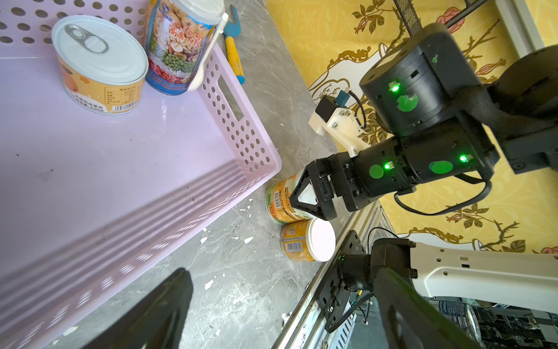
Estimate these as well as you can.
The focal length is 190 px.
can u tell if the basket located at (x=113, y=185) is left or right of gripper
left
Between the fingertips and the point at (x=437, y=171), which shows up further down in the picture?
the fingertips
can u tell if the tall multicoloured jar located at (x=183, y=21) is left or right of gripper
left
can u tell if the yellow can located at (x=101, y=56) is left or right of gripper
left
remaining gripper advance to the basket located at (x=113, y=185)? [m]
approximately 0.129 m
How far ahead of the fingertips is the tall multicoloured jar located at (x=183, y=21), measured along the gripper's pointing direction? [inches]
approximately 7.6 in
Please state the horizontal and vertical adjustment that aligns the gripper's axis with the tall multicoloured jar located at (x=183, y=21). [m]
0.105 m left / 0.127 m up
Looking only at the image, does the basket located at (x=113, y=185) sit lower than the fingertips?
no
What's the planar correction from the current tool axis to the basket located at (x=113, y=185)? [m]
0.192 m left / 0.029 m down
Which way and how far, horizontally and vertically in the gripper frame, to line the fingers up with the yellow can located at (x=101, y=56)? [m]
0.186 m left / 0.095 m up
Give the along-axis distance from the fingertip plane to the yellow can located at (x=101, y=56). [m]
approximately 0.168 m
